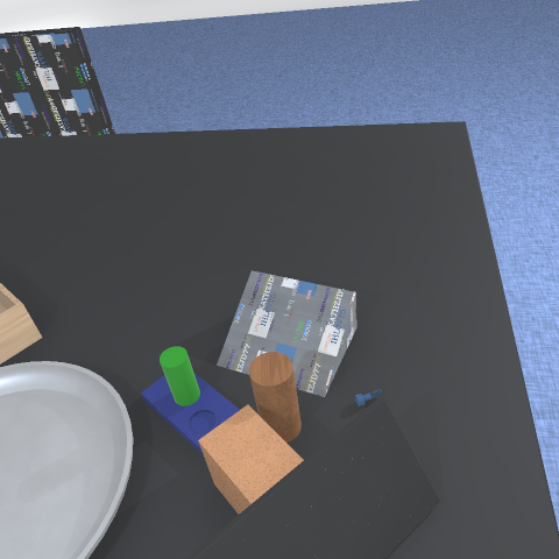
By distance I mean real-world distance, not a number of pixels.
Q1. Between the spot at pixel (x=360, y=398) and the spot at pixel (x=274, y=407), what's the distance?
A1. 0.08 m

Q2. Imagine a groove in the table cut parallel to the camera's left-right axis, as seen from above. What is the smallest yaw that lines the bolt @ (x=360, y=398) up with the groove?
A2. 21°

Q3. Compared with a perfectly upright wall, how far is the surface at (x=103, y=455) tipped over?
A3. 90°

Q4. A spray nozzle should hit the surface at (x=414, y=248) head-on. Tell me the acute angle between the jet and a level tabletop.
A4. 90°

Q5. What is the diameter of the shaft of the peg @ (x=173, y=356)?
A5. 0.02 m

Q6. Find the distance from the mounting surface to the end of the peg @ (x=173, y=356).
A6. 0.05 m

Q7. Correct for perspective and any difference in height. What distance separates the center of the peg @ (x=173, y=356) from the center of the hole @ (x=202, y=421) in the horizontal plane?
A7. 0.03 m

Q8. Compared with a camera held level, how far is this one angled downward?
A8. 40°

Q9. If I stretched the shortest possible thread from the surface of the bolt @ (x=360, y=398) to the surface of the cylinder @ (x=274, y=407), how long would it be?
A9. 0.05 m

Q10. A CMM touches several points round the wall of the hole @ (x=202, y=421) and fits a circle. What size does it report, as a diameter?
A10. 0.02 m

